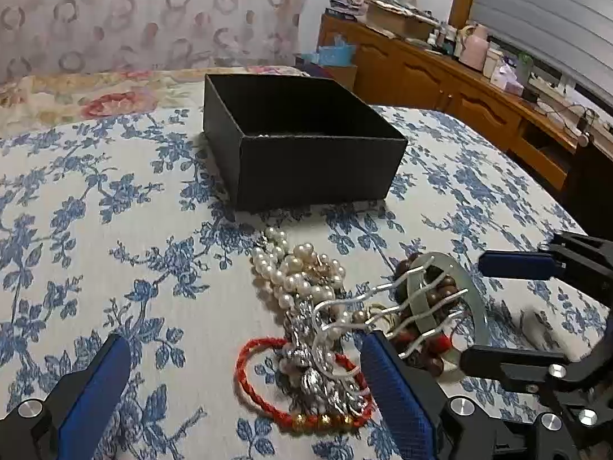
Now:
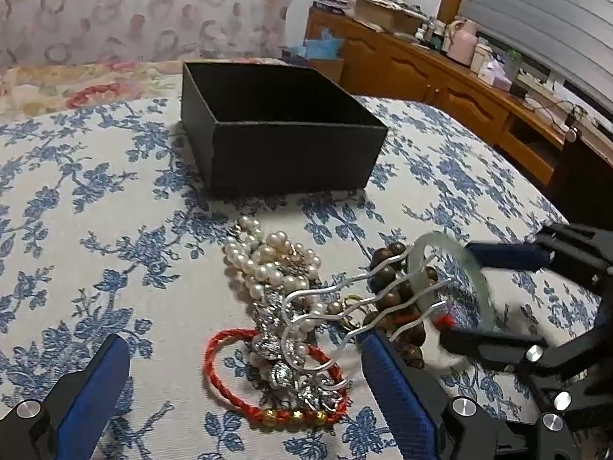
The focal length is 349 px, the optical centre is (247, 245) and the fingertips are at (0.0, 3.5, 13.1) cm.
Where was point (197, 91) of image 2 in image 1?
[221, 103]
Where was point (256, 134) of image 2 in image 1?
[281, 147]
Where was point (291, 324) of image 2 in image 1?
[320, 332]
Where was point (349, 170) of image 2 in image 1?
[370, 182]
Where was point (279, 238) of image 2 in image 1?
[306, 250]
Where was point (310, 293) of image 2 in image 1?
[337, 303]
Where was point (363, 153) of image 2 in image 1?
[383, 164]
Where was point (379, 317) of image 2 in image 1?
[401, 326]
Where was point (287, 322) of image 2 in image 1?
[317, 330]
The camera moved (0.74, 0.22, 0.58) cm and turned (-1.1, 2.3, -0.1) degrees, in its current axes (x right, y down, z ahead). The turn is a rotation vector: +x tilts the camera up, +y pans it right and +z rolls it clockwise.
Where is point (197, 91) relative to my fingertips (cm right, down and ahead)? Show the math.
Match in image 1: (221, 103)
Lens distortion: too large to triangulate
Depth: about 22.0 cm
Right of the camera: about -3.4 cm
Down from the camera: about -10.5 cm
Offset = (right, down, depth) - fingertips = (-3.4, -10.5, 22.0) - (0.0, 3.5, 13.1) = (-3.4, -14.0, 8.9) cm
Between the fingers? no
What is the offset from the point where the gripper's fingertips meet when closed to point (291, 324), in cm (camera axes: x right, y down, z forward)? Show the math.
Match in image 1: (320, 332)
Lens distortion: too large to triangulate
Depth: about 15.4 cm
Right of the camera = (x - centre x) * depth / focal length = (291 - 247) * 15.4 / 349 = 1.9 cm
Down from the camera = (y - centre y) * depth / focal length = (324 - 245) * 15.4 / 349 = 3.5 cm
Offset = (right, down, depth) - fingertips = (1.9, 3.5, 15.4) - (0.0, 3.5, 13.1) = (1.9, 0.0, 2.3) cm
Between the fingers? no
